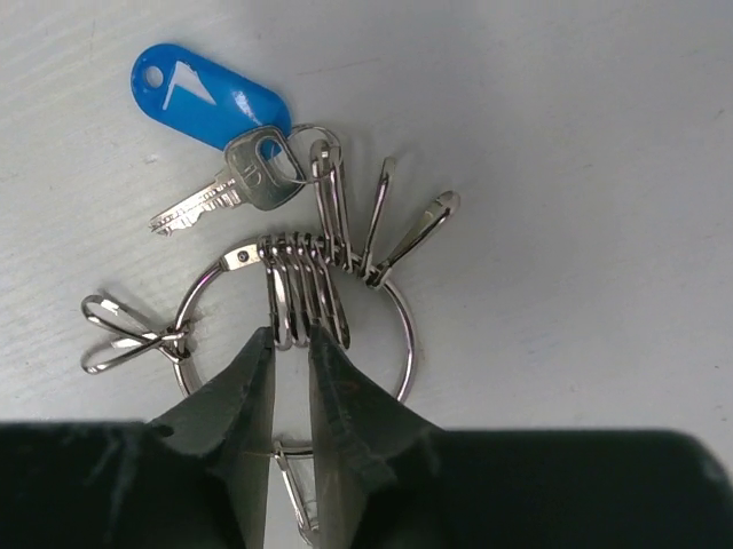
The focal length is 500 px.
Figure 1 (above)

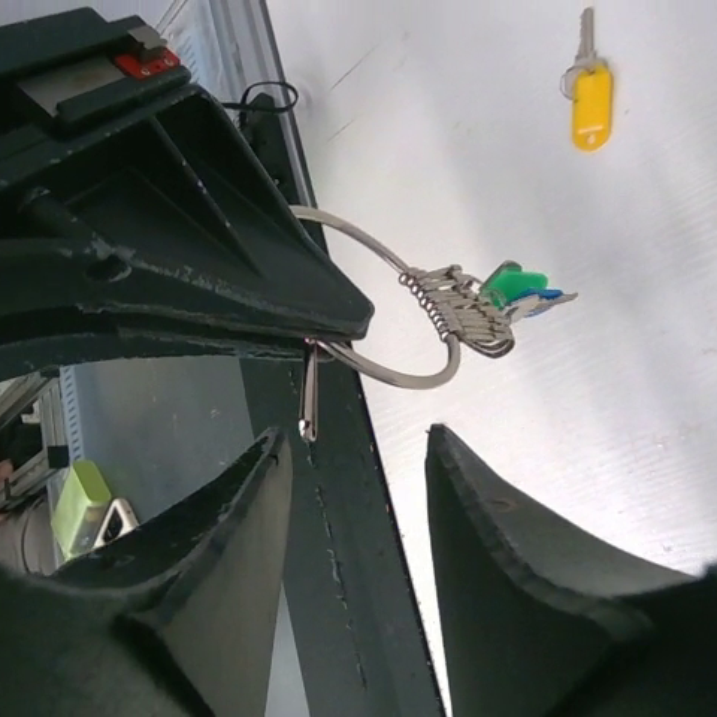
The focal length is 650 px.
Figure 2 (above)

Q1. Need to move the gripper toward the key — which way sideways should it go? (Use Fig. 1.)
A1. left

